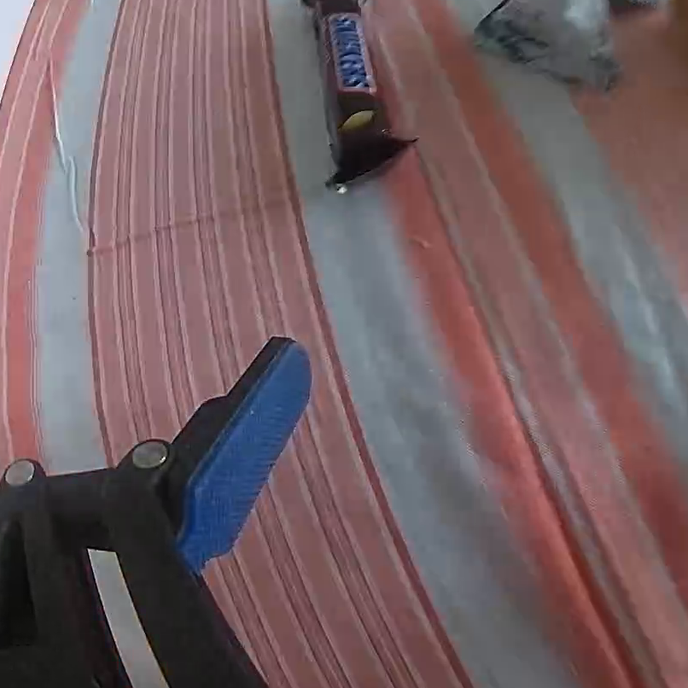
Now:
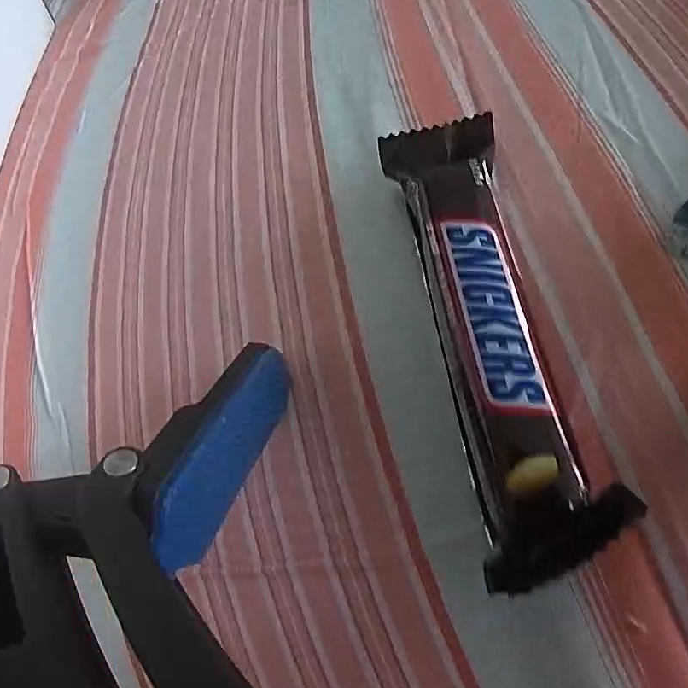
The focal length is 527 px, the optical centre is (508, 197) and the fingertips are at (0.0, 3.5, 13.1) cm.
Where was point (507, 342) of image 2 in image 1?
[355, 62]
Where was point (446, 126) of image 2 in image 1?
out of view
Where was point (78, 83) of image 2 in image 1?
out of view
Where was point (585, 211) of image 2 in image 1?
[424, 28]
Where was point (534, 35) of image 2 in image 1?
out of view
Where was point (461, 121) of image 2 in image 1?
out of view
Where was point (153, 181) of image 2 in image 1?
[148, 39]
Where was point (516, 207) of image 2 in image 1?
[380, 26]
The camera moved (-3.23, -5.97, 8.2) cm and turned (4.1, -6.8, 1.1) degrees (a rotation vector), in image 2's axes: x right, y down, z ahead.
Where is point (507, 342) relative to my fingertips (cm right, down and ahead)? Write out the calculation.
Same point in image 1: (355, 62)
Lens distortion: small
With the camera's turn undone = (355, 62) rotated by (-4.1, 6.8, -1.1) degrees = (421, 107)
Parallax in y = 107 - 342 = -235 px
Pixels from centre = 107 - 197 = -90 px
Depth = (focal length * move down - pixels from centre * move ahead) / parallax = (527 * (-5.97) - (-90) * 8.2) / (-235) = (-3146.19 - (-738)) / (-235) = -2408.19 / (-235) = 10.2 cm
Right of the camera = (x - centre x) * depth / focal length = (507 - 508) * 10.2 / 527 = 0.0 cm
Down from the camera = (y - centre y) * depth / focal length = (342 - 197) * 10.2 / 527 = 2.8 cm
From the fingertips = (right, down, depth) - fingertips = (0.0, 2.8, 10.2) - (0.0, 3.5, 13.1) = (0.0, -0.7, -2.9) cm
Would the fingertips close on that exact spot? maybe
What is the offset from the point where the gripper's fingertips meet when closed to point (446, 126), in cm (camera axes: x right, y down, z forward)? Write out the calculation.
Same point in image 1: out of view, so can't triangulate
Depth by eye ~ 13.6 cm
Right of the camera = (x - centre x) * depth / focal length = (446 - 508) * 13.6 / 527 = -1.6 cm
Down from the camera = (y - centre y) * depth / focal length = (126 - 197) * 13.6 / 527 = -1.8 cm
From the fingertips = (right, down, depth) - fingertips = (-1.6, -1.8, 13.6) - (0.0, 3.5, 13.1) = (-1.6, -5.3, 0.5) cm
Would the fingertips close on that exact spot? no
